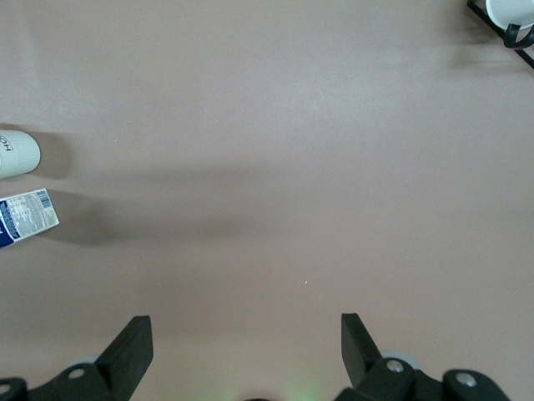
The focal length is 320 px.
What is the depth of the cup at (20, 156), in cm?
54.9
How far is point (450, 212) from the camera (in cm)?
59.8
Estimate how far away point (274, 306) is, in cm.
64.6
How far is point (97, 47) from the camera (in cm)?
54.6
